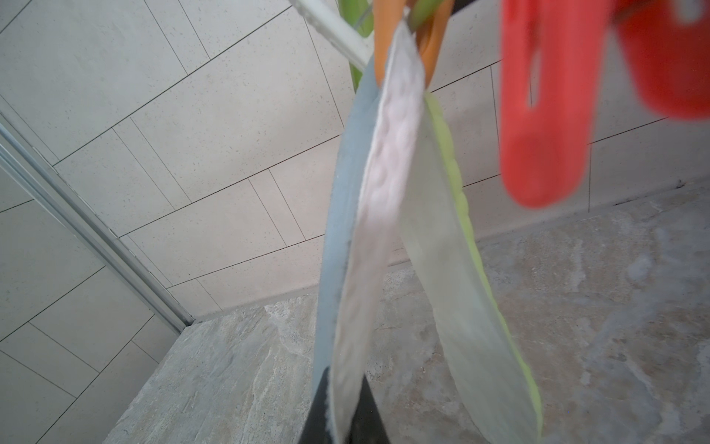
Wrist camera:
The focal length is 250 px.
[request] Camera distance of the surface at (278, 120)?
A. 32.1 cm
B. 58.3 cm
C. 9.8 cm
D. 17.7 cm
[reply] A.
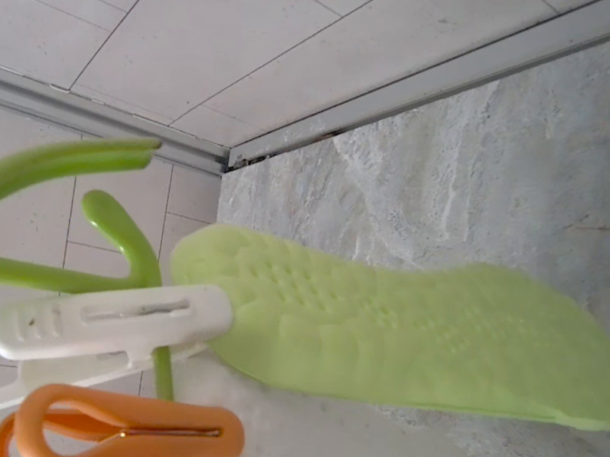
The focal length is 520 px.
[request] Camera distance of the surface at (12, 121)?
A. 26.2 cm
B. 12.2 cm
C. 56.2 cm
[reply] C.
